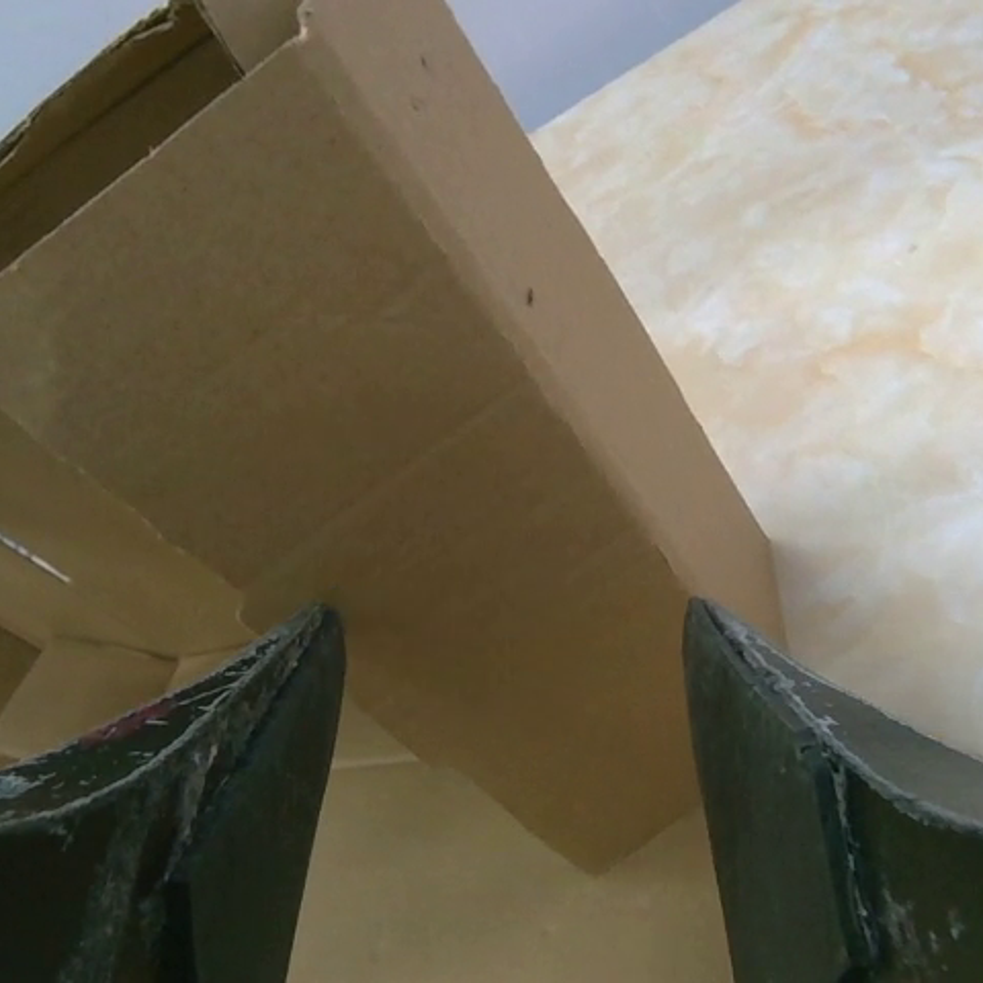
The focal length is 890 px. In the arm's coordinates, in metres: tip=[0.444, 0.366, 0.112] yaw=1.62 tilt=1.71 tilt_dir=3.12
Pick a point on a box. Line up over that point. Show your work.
Box: pixel (291, 388)
Spot straight below the gripper: (705, 856)
Gap right in the picture ≈ -0.009 m
Gap up in the picture ≈ 0.008 m
Picture right, in the arm's axes = (cos(yaw), sin(yaw)) = (cos(1.62), sin(1.62)) = (-0.049, 0.999)
Picture up, in the arm's axes = (-sin(yaw), cos(yaw)) = (-0.999, -0.049)
Move = gap right × picture right + gap up × picture up = -0.009 × (-0.049, 0.999) + 0.008 × (-0.999, -0.049) = (-0.008, -0.009) m
Target = tip + move = (0.444, 0.366) + (-0.008, -0.009) = (0.436, 0.357) m
Length of the move = √((-0.008)² + (-0.009)²) = 0.012 m
Lined up to begin with (within 0.02 m)? 0.012 < 0.02, so yes
